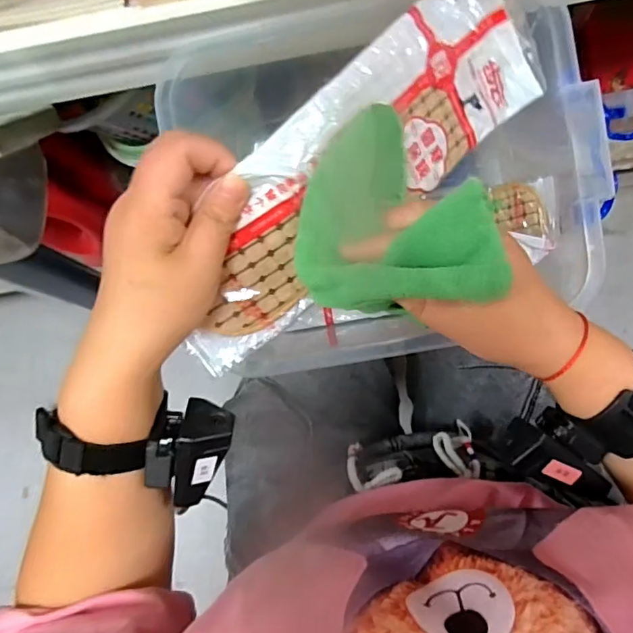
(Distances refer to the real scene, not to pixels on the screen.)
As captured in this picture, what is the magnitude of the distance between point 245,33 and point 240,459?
0.371 meters

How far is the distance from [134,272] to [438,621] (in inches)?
8.58

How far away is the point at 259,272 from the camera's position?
31.5cm

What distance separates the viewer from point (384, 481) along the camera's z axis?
418 millimetres

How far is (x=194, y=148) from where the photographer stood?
0.267 metres

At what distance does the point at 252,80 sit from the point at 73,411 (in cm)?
44.8

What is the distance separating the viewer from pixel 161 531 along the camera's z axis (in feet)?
1.124

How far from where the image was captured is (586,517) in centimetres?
25.3

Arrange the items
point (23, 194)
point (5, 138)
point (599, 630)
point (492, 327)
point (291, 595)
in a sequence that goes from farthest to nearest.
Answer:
point (23, 194) → point (5, 138) → point (492, 327) → point (291, 595) → point (599, 630)

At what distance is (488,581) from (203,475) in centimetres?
17.4

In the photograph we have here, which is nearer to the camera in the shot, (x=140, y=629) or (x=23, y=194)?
(x=140, y=629)

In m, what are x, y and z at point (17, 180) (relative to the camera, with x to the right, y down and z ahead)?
(-0.208, -0.095, 0.389)

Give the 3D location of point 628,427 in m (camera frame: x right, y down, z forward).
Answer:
(0.178, 0.063, 0.279)

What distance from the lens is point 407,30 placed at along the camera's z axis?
319mm

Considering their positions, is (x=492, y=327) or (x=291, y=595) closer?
(x=291, y=595)

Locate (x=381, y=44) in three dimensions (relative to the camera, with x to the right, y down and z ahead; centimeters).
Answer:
(4.0, -16.3, 31.3)

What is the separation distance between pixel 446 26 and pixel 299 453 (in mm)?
369

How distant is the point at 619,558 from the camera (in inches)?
8.40

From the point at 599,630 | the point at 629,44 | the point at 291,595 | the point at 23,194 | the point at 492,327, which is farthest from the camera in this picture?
the point at 629,44

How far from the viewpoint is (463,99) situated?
351 mm

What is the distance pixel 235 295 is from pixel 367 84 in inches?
5.85

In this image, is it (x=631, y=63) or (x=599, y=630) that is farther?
(x=631, y=63)

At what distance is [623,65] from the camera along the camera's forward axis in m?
0.575
